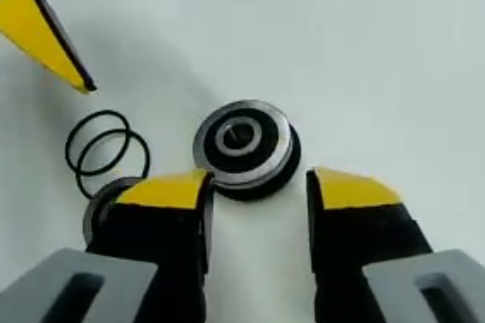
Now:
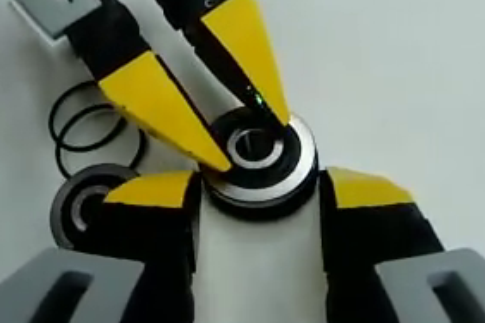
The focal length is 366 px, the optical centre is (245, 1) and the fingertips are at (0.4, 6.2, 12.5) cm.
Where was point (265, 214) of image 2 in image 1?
[255, 194]
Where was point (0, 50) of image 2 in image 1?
[11, 101]
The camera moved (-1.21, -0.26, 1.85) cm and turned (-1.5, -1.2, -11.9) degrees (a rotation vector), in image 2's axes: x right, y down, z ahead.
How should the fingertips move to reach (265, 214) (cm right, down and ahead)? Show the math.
Same point in image 1: (255, 194)
Lens distortion: too large to triangulate
Depth: about 11.2 cm
Right of the camera: about 0.7 cm
Down from the camera: about 7.5 cm
Offset = (right, down, depth) - fingertips = (0.7, 7.5, 11.2) - (0.4, 6.2, 12.5) = (0.3, 1.3, -1.3) cm
Would closing now pinch that exact spot? maybe
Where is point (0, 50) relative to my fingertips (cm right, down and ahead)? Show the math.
Same point in image 1: (11, 101)
Lens distortion: too large to triangulate
Depth: about 20.8 cm
Right of the camera: about -16.8 cm
Down from the camera: about 3.4 cm
Offset = (right, down, depth) - fingertips = (-16.8, 3.4, 20.8) - (0.4, 6.2, 12.5) = (-17.2, -2.8, 8.3) cm
Would closing now pinch that exact spot? no
